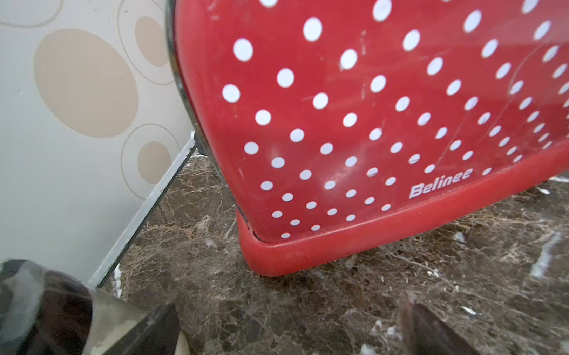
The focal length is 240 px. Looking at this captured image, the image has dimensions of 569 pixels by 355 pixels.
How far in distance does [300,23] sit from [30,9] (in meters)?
0.289

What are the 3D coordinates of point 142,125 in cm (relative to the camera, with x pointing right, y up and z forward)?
(-19.1, 6.5, 32.6)

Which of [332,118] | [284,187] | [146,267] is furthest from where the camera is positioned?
[146,267]

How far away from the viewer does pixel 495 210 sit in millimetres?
183

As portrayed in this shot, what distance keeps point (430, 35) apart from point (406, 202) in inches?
3.80

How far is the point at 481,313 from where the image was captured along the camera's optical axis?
14.4 cm

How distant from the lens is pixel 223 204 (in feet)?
0.809

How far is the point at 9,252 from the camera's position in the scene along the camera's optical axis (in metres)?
0.210

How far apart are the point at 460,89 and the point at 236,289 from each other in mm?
187

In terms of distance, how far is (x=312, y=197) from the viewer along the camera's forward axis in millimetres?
132

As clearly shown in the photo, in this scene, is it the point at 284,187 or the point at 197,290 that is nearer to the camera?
the point at 284,187

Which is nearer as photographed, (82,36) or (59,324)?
(59,324)

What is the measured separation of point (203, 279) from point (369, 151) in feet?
0.542

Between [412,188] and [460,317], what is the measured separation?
82 millimetres

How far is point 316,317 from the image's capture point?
0.162 metres

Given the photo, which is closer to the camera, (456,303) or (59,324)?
(59,324)

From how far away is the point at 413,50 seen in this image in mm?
89

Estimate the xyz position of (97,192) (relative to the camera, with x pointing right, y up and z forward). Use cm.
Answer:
(-21.3, -1.6, 27.5)

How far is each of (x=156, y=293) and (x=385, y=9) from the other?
23.4 cm

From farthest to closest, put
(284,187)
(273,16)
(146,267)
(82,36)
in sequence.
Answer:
(82,36), (146,267), (284,187), (273,16)

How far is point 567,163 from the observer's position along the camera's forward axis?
0.571 feet

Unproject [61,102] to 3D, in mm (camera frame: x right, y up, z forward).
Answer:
(-222, 70, 242)

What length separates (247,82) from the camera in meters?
0.087
